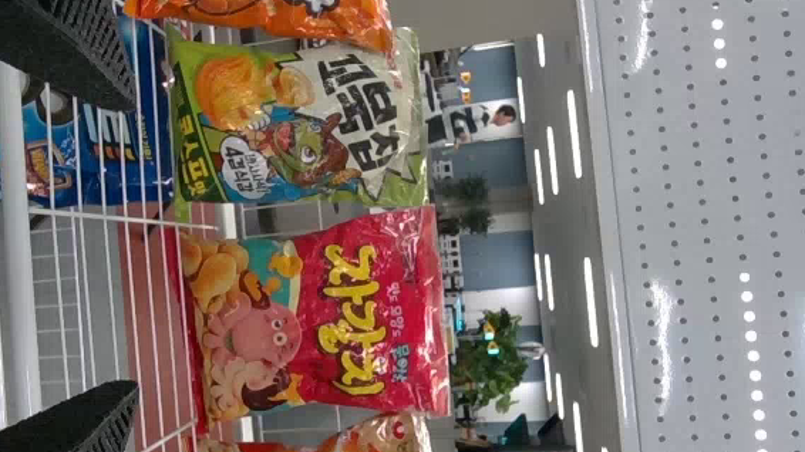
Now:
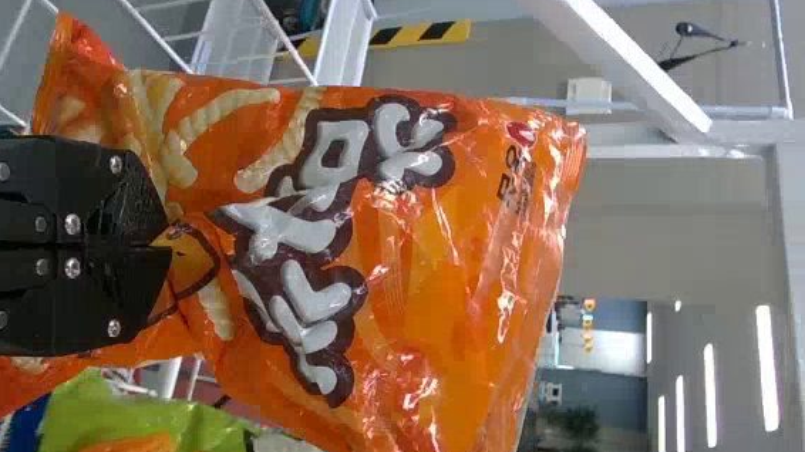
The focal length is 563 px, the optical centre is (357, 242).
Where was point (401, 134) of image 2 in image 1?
out of view
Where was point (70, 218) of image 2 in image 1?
out of view
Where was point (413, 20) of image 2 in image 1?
out of view
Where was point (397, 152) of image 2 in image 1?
out of view
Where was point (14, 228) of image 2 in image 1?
out of view
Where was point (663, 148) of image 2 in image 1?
out of view
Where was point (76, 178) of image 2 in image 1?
out of view
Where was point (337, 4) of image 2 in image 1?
out of view
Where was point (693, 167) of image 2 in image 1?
out of view
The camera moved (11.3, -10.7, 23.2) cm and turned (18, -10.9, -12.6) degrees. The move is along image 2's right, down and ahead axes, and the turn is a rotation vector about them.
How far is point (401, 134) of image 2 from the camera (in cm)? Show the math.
In image 1: out of view, so can't triangulate
Depth by eye: about 17.8 cm
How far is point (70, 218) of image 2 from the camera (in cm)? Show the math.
In image 1: out of view, so can't triangulate
Depth by eye: about 13.6 cm
